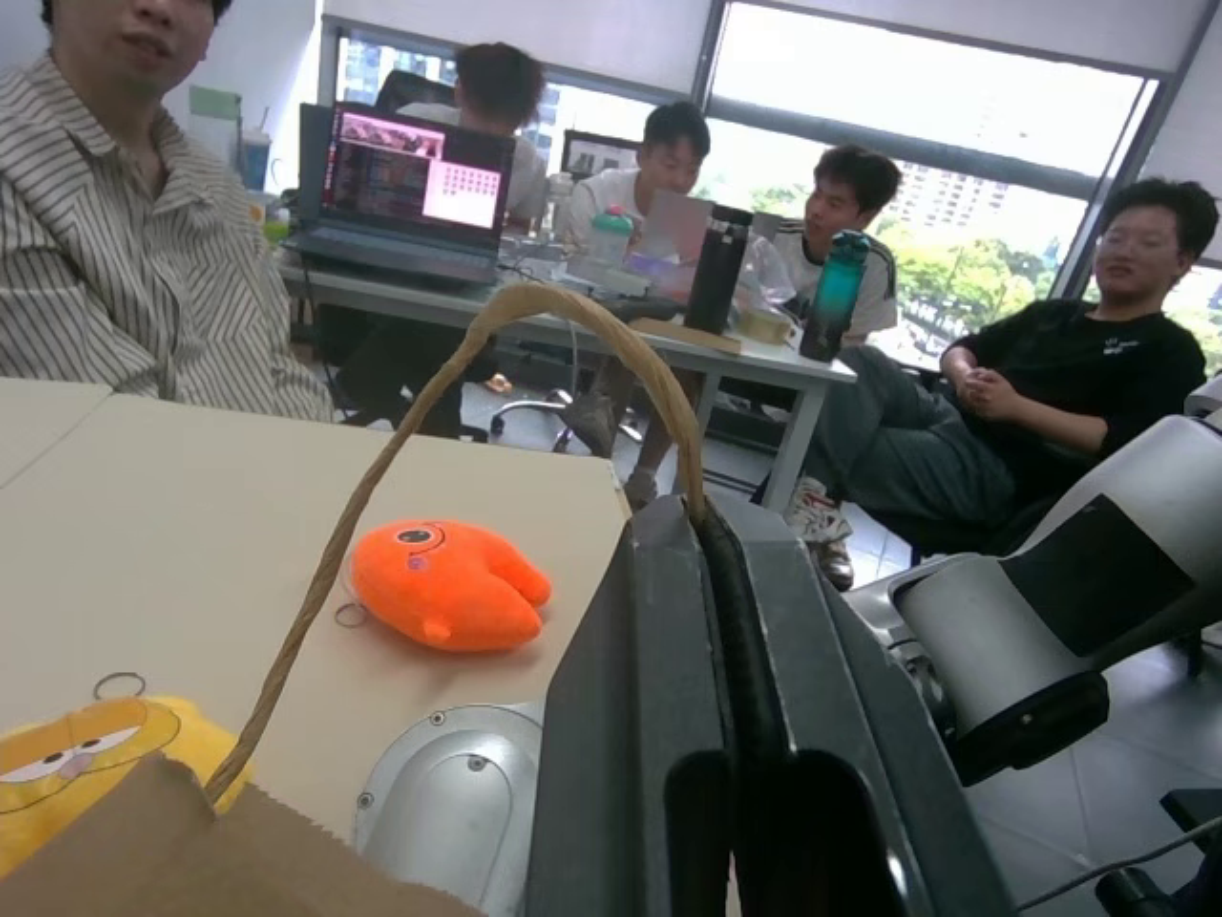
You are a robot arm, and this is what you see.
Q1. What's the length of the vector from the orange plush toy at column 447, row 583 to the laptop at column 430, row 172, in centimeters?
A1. 116.0 centimeters

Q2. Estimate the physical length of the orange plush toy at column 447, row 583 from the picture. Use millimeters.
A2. 118 millimeters

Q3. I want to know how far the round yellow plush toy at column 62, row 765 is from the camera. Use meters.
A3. 0.259 meters

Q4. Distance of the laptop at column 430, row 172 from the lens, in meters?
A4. 1.382 meters

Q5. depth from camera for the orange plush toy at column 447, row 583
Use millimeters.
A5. 412 millimeters

